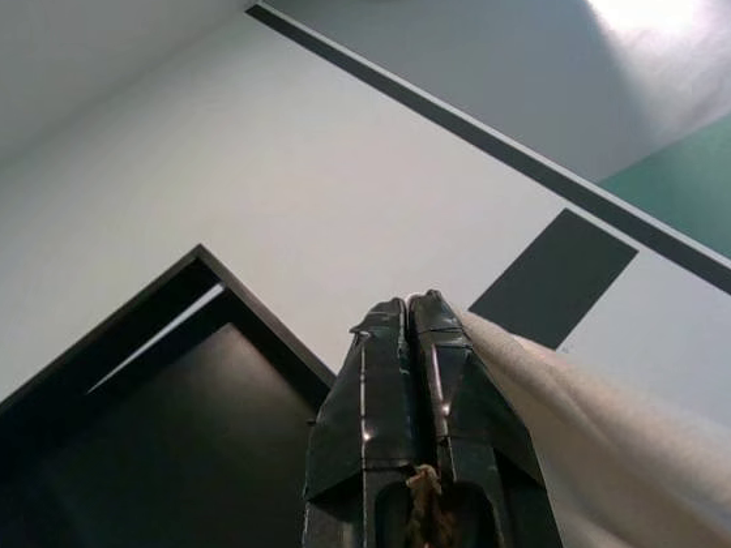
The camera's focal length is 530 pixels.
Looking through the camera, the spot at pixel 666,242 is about 1.26 metres away.
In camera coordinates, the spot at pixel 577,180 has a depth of 1.39 metres.
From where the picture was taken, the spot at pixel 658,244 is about 1.26 metres away.
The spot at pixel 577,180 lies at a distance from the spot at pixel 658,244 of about 0.26 metres.
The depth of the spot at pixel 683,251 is 1.24 metres.
